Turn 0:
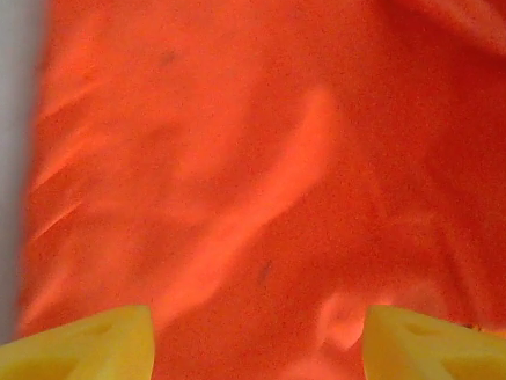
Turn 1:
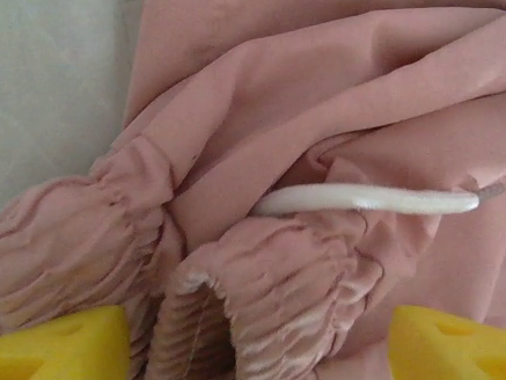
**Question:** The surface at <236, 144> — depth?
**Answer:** Roughly 0.102m.

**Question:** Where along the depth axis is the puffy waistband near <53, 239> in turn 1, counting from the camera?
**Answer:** Roughly 0.086m.

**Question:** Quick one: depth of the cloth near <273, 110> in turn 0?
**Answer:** Roughly 0.221m.

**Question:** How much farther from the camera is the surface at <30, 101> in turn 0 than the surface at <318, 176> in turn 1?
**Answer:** 0.050m.

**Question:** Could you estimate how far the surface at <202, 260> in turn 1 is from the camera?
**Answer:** Roughly 0.086m.

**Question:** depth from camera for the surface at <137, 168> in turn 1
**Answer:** Roughly 0.094m.

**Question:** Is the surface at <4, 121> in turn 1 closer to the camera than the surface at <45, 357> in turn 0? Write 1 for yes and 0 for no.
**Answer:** 0

